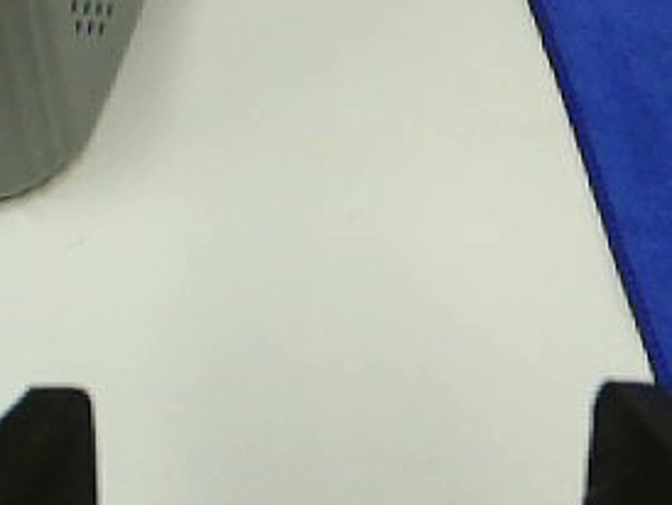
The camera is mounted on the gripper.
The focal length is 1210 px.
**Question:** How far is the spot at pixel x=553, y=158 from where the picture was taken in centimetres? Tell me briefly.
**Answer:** Close to 46.2 centimetres.

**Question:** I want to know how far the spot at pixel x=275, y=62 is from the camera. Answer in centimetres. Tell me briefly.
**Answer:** Its depth is about 48.9 centimetres.

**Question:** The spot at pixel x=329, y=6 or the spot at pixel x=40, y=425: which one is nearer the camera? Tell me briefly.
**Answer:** The spot at pixel x=40, y=425, it seems.

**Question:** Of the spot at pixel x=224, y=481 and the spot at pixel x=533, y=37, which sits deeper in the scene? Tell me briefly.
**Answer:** The spot at pixel x=533, y=37 is farther.

